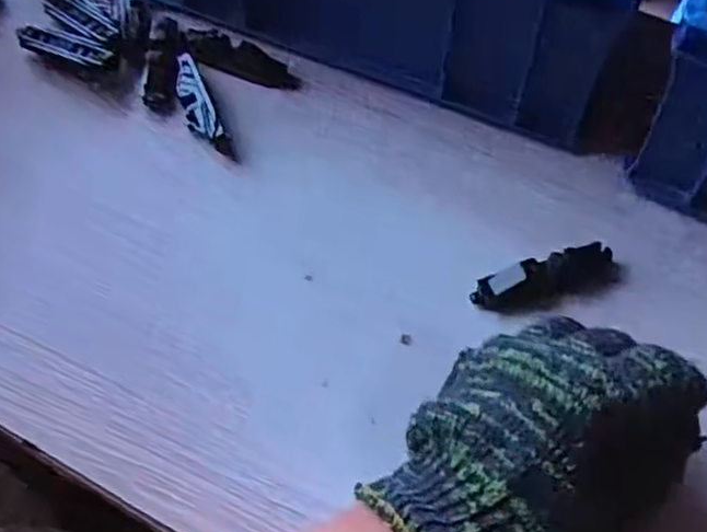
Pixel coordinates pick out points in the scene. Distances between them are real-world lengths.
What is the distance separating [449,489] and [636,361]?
0.303 feet

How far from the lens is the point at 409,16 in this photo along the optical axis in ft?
1.475

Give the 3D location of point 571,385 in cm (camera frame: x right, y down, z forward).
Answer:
(8.4, 4.6, 29.2)

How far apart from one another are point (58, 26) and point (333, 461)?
344mm

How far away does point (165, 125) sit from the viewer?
48.6cm

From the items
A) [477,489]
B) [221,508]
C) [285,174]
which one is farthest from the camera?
[285,174]

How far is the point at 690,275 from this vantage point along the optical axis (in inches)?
16.60

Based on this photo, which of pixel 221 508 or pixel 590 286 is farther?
pixel 590 286

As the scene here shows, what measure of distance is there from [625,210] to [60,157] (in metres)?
0.353

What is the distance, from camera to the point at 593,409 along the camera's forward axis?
288mm

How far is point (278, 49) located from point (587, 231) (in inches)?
9.19

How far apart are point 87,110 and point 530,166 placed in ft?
0.933

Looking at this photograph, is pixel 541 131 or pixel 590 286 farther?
pixel 541 131

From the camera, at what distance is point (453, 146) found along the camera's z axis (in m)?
0.473

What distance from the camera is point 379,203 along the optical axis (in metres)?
0.448

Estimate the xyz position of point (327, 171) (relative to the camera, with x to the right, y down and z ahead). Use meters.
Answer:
(-0.015, -0.057, 0.456)

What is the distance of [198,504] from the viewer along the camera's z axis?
0.360 meters

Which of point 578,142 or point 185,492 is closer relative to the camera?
point 185,492

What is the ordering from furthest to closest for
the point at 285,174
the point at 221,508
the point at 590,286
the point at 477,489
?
1. the point at 285,174
2. the point at 590,286
3. the point at 221,508
4. the point at 477,489

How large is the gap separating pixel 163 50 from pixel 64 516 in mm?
663

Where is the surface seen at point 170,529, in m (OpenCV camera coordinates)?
(-0.086, 0.123, 0.358)

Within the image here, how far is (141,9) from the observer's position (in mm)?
530

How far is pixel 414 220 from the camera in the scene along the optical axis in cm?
44.4
